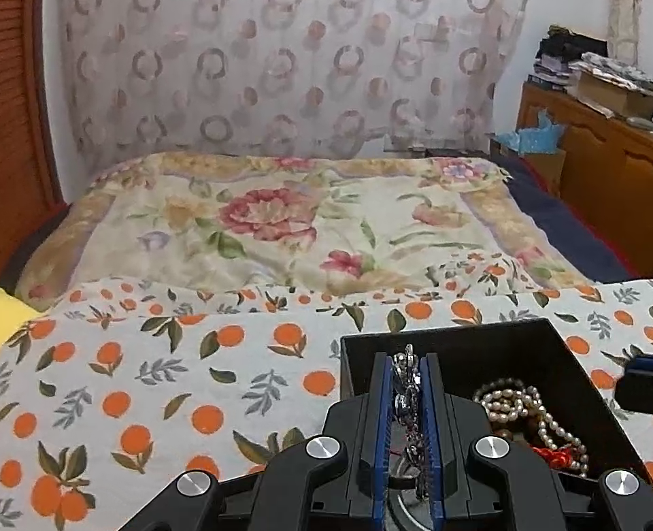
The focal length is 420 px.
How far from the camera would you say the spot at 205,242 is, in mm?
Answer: 944 mm
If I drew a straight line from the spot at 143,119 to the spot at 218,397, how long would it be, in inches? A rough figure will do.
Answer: 77 in
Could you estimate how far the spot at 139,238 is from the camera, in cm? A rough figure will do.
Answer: 91 cm
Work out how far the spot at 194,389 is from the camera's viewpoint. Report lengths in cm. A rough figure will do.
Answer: 26 cm
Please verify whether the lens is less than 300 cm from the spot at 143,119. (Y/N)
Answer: Y
